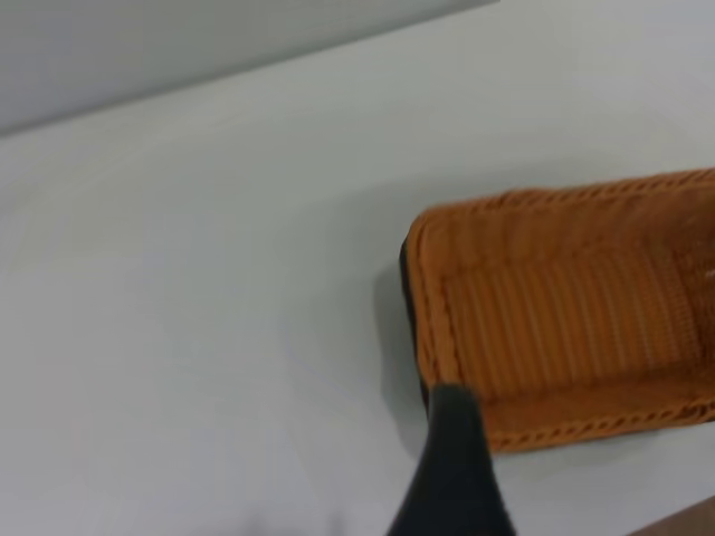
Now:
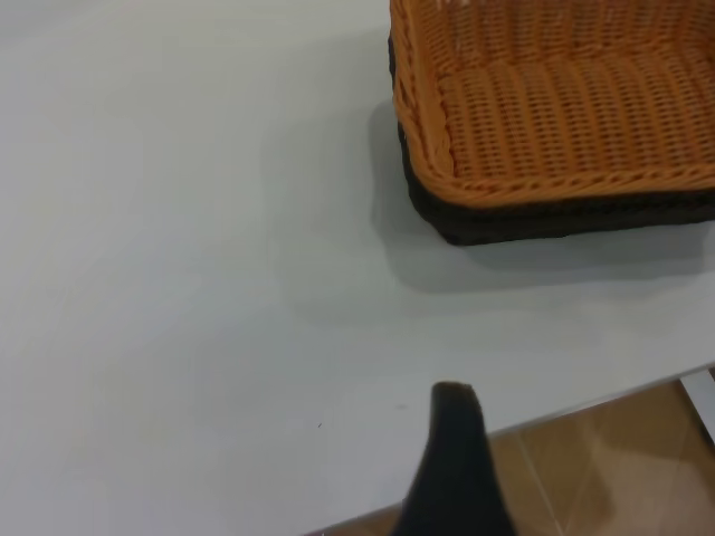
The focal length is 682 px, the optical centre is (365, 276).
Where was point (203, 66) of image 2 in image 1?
[219, 246]
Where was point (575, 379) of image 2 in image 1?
out of view
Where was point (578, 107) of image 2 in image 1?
[562, 308]
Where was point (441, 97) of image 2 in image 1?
[445, 302]
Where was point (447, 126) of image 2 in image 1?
[451, 333]
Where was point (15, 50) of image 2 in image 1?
[33, 233]
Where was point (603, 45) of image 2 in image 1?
[584, 245]
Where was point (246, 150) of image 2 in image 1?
[267, 338]
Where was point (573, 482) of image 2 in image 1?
hidden
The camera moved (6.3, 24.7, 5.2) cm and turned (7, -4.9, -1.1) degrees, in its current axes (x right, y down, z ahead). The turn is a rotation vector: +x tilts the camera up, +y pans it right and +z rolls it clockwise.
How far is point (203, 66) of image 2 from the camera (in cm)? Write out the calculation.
Same point in image 1: (219, 246)
Lens distortion: small
Without the rotation = (219, 246) rotated by (-7, 4.9, 1.1) degrees = (279, 327)
Parallax in y = 327 − 66 = 261 px
Pixels from centre = 327 − 276 = 51 px
Depth = (focal length × move down − pixels from centre × move ahead) ÷ parallax = (682 × 24.7 − 51 × 5.2) ÷ 261 = (16845.4 − 265.2) ÷ 261 = 16580.2 ÷ 261 = 63.5 cm
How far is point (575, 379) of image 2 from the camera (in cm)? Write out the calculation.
Same point in image 1: out of view, so can't triangulate
Depth by eye ≈ 50.2 cm
